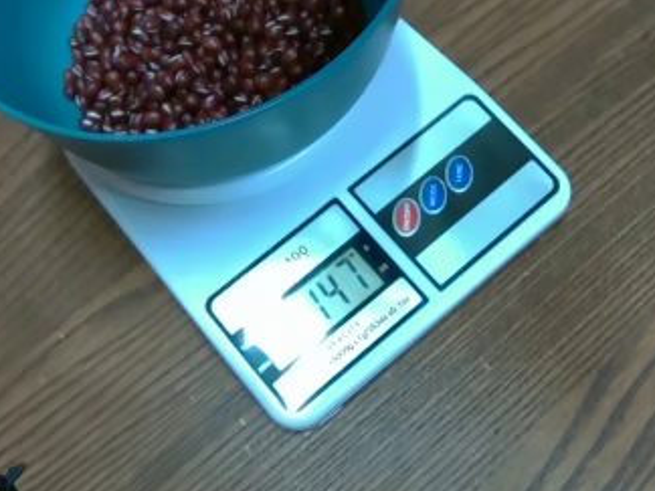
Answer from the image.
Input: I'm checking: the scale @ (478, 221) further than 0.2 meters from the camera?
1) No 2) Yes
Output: 2
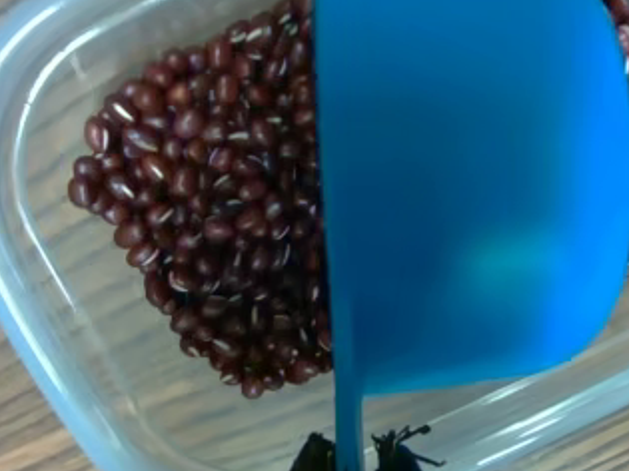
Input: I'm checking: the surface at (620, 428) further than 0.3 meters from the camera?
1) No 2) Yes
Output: 1
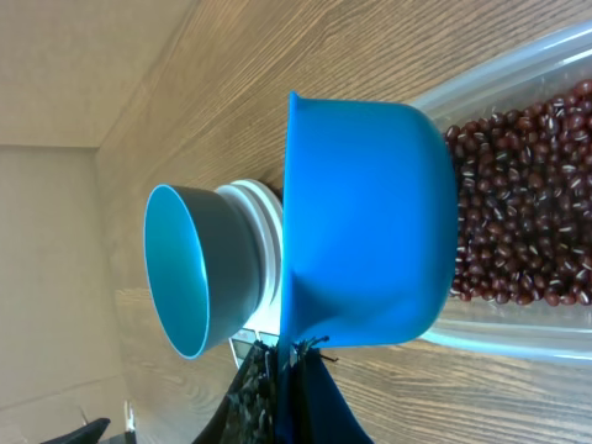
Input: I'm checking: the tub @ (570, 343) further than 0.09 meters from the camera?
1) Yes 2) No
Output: 1
